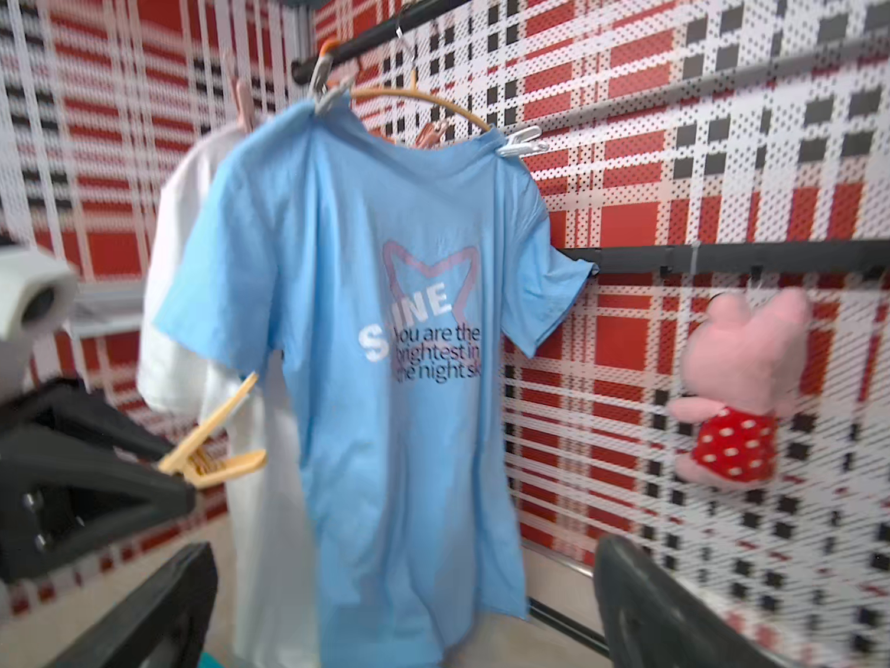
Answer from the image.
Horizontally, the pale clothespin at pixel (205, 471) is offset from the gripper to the left.
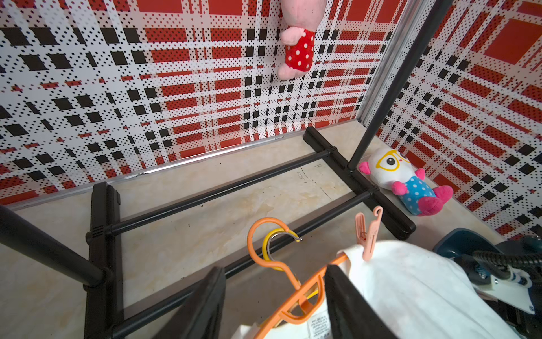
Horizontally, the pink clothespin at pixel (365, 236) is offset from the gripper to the right.
